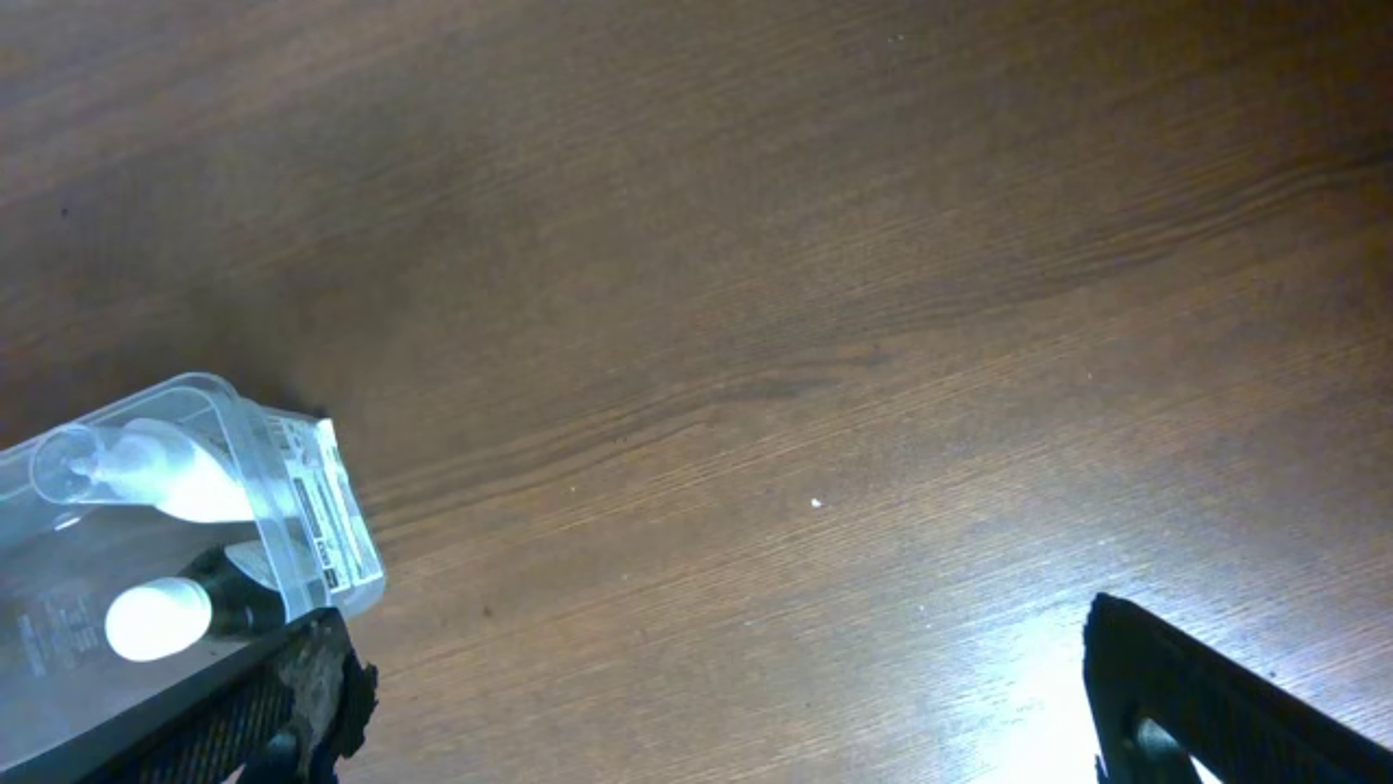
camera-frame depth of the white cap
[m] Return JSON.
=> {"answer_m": 0.284}
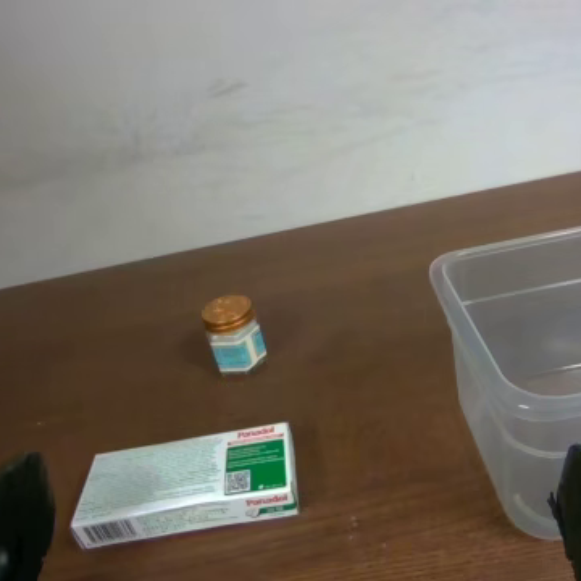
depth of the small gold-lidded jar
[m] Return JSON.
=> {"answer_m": 0.387}
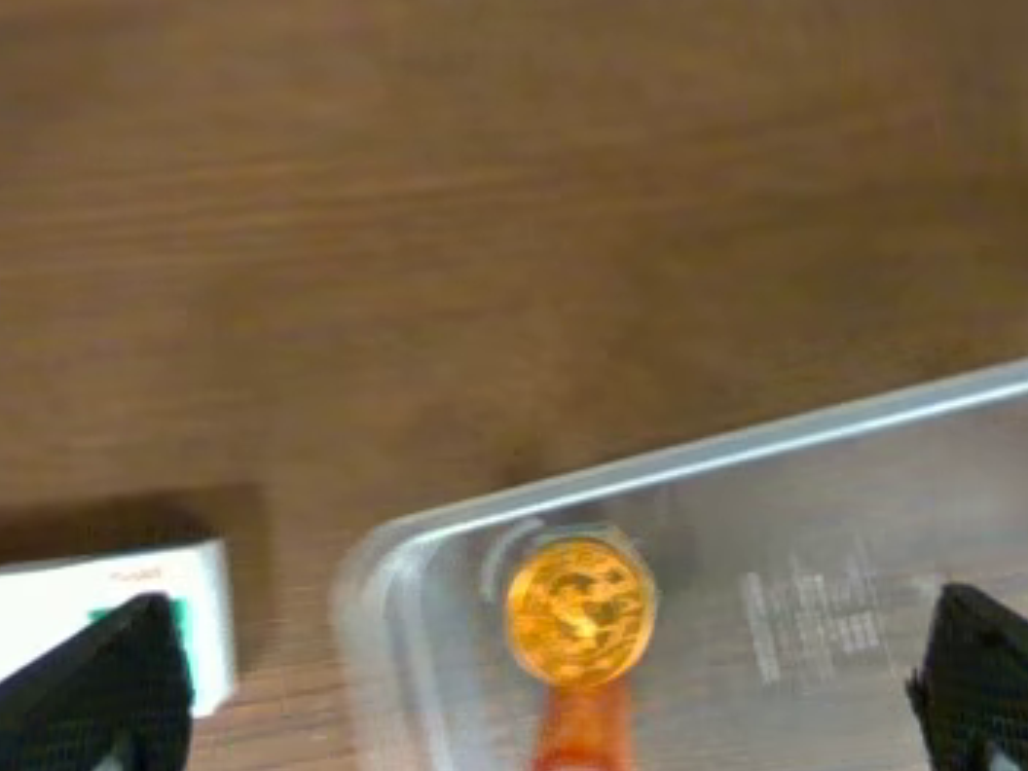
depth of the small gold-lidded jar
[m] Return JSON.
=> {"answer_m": 0.265}
